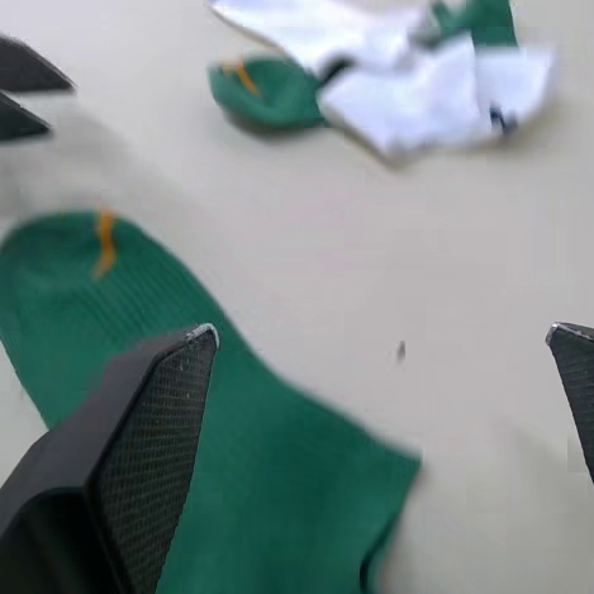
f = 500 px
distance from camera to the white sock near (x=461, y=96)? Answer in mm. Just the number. 279
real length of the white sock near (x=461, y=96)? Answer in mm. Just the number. 125
